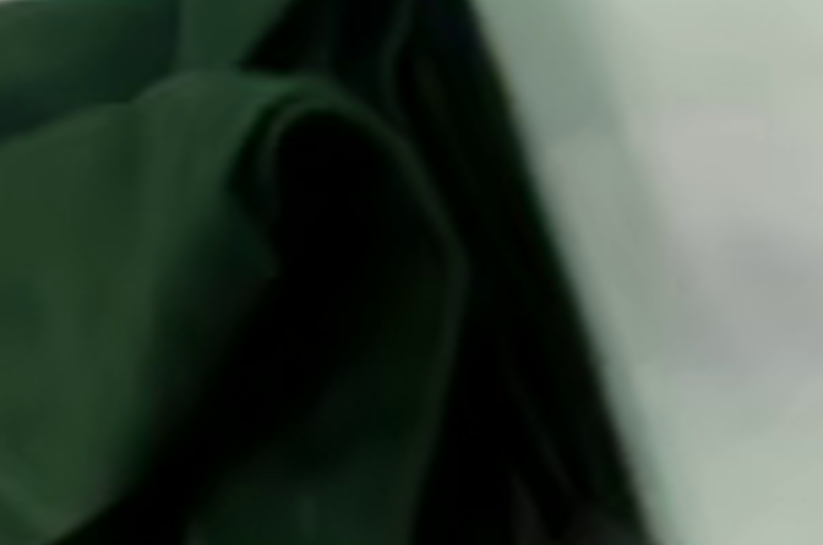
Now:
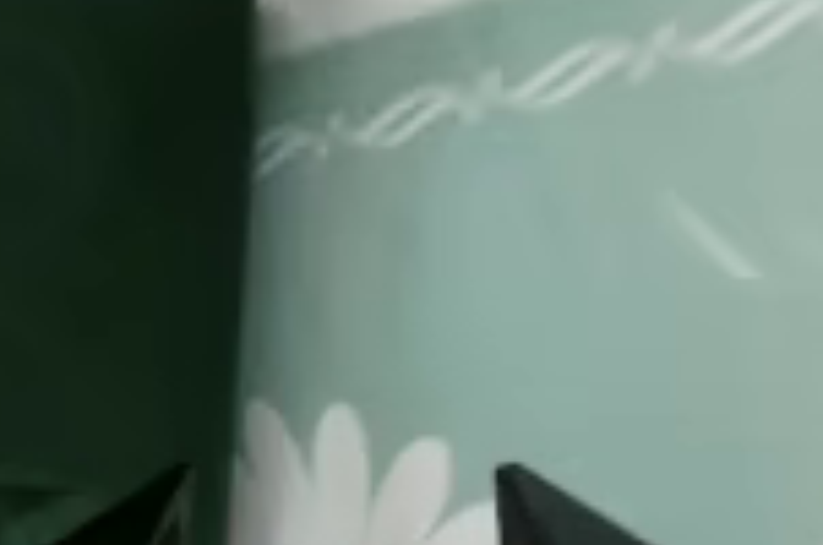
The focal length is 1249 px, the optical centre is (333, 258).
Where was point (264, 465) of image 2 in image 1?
out of view
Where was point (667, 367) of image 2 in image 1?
out of view
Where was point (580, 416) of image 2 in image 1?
out of view
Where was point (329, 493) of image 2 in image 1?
out of view
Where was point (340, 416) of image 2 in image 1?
out of view
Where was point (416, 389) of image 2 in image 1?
out of view
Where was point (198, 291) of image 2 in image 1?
out of view
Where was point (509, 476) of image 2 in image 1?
on the gripper
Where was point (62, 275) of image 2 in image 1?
out of view
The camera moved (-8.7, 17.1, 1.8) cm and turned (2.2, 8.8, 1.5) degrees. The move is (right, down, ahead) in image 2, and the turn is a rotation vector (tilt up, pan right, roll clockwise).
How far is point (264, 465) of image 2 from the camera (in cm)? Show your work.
Same point in image 1: out of view, so can't triangulate
Depth: about 29.4 cm
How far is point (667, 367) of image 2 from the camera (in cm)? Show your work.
Same point in image 1: out of view, so can't triangulate
Depth: about 24.1 cm
